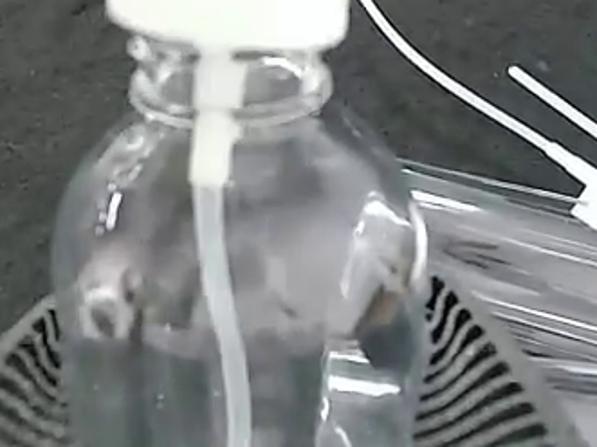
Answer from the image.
more distant: the surface at (554, 157) or the surface at (401, 278): surface at (554, 157)
the surface at (266, 107) z-depth (inches): 4
the surface at (9, 393) to the surface at (435, 65) straight line (inches): 9
the surface at (165, 231) depth from viewpoint (inches): 4
